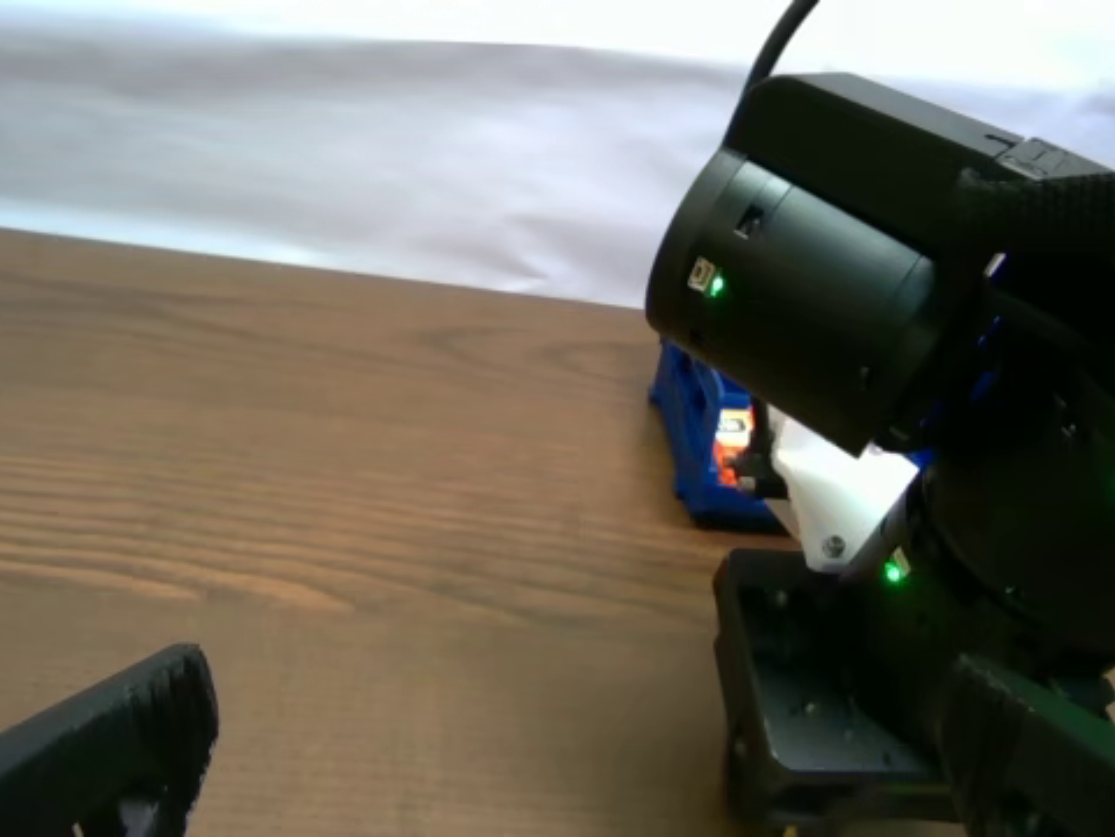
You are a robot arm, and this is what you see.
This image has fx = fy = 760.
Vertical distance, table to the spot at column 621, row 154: 125 millimeters
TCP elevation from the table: 166 millimeters
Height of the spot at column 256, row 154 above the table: 86 millimeters
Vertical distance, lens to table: 247 millimeters
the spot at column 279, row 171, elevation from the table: 75 millimeters
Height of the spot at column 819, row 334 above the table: 192 millimeters
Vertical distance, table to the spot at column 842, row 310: 197 millimeters
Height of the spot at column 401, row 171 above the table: 89 millimeters
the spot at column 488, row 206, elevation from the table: 72 millimeters
